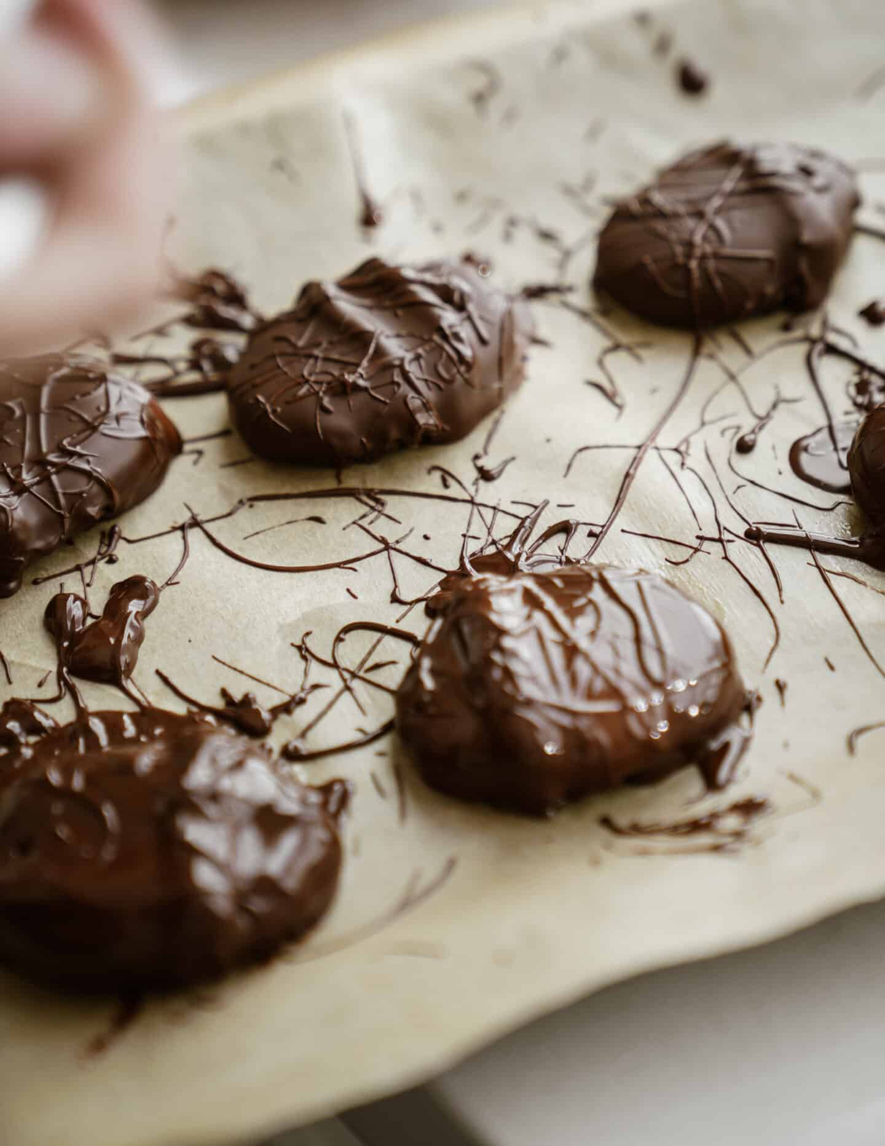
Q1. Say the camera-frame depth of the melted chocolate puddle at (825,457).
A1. Somewhere near 31.3 centimetres.

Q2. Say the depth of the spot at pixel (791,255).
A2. Somewhere near 34.0 centimetres.

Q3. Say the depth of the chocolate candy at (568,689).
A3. Somewhere near 26.2 centimetres.

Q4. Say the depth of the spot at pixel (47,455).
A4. Somewhere near 30.3 centimetres.

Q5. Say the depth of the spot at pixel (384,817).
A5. Somewhere near 26.4 centimetres.

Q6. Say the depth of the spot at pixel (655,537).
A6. Somewhere near 30.1 centimetres.

